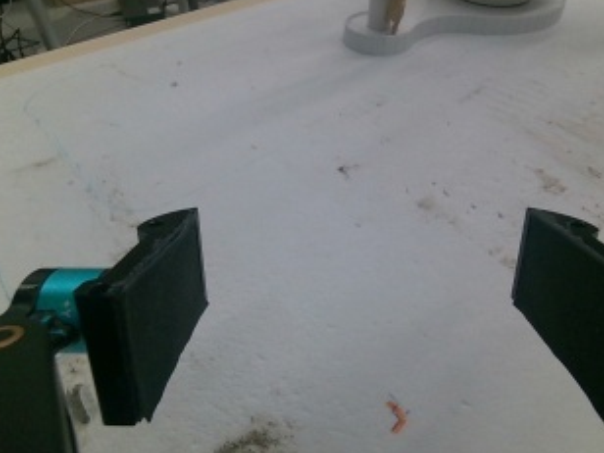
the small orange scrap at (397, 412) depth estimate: 15.0 centimeters
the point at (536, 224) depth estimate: 9.7 centimeters
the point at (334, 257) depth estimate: 20.0 centimeters
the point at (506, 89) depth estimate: 30.3 centimeters
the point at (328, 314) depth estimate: 17.9 centimeters
